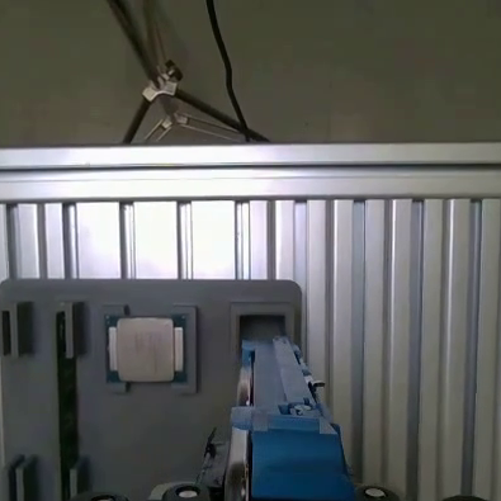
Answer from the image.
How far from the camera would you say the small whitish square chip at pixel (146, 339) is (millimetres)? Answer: 326 millimetres
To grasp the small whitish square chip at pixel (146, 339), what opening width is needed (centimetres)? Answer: 4.2 centimetres
